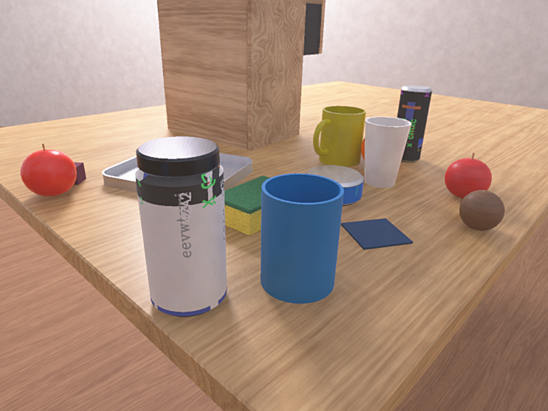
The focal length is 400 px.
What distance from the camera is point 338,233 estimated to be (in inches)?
14.35

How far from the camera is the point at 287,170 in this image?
69.7cm

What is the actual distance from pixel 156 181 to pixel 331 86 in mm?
1446

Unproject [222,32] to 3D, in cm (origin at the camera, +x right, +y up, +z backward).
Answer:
(-9.6, 32.0, -74.6)

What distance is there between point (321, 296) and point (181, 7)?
66.5 centimetres

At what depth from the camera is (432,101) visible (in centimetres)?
137.6

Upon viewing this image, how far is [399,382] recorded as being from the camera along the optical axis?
0.958 ft

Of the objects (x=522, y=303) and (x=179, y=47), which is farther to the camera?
(x=522, y=303)

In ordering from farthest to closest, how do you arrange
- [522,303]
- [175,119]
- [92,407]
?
[522,303] > [92,407] > [175,119]

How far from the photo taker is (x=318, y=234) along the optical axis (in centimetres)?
34.2

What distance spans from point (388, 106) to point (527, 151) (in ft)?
1.62

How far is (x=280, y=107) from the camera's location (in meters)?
0.84

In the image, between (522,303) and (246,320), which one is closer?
(246,320)

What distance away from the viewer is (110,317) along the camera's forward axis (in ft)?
4.88

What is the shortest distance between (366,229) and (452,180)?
18.1 centimetres

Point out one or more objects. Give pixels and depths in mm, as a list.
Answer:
- cup [384, 149]: 604 mm
- tile [375, 233]: 489 mm
- ball [481, 210]: 482 mm
- jar [183, 223]: 305 mm

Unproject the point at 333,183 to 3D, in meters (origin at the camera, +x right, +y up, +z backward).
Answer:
(0.056, 0.021, -0.375)

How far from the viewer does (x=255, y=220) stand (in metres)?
0.48
